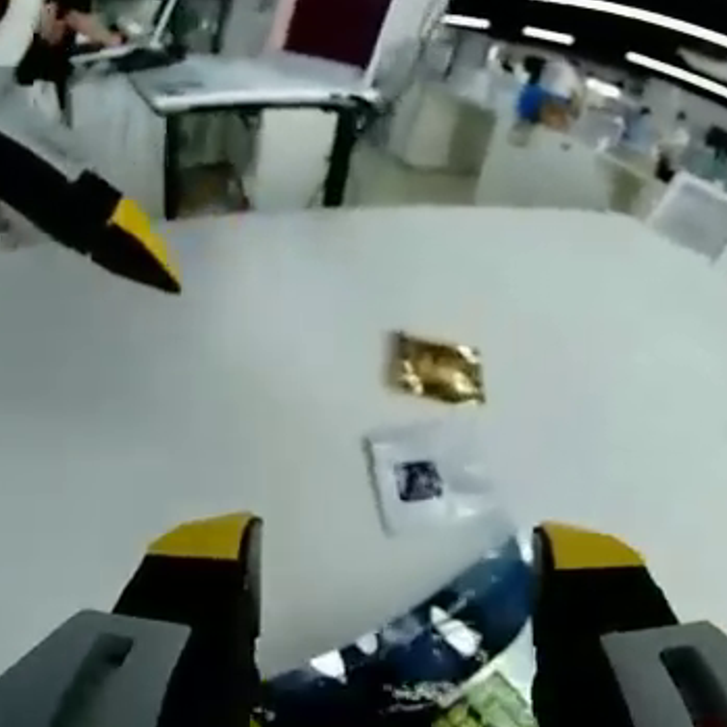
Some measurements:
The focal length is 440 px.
Please report the distance between the lens and the gold foil packet seen at (438, 371). Give it in mm. Return JSON.
=> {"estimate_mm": 285}
is the gold foil packet seen at (438, 371) thinner than 47 millimetres across
Return JSON.
=> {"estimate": false}
